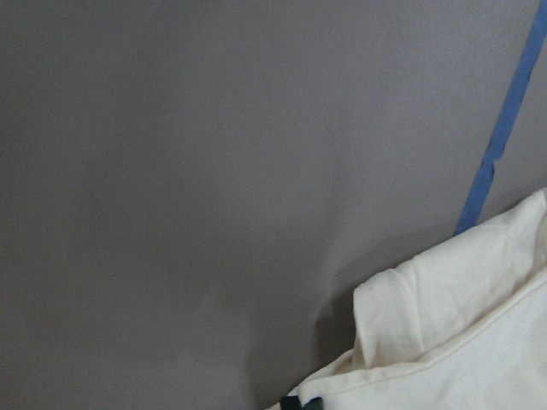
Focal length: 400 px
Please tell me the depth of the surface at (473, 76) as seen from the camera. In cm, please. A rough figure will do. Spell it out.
twenty-one centimetres

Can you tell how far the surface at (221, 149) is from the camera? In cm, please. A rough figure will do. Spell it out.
eighteen centimetres

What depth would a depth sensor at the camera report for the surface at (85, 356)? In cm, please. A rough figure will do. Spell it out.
sixteen centimetres

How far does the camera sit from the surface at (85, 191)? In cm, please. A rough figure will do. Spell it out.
seventeen centimetres

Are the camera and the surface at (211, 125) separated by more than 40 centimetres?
no

